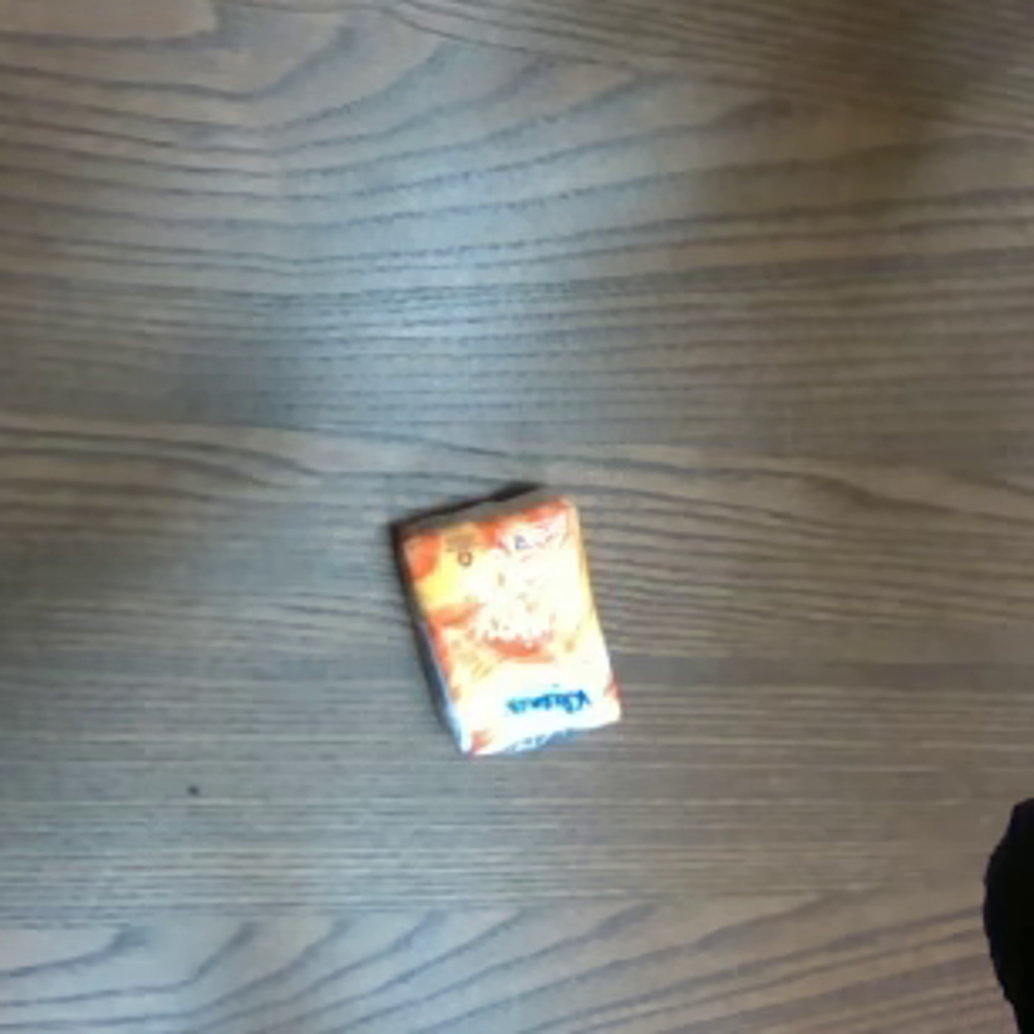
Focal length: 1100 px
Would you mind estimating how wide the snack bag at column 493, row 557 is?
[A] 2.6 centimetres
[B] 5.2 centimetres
[B]
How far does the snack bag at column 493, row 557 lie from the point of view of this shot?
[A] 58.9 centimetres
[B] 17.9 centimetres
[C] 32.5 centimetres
[C]
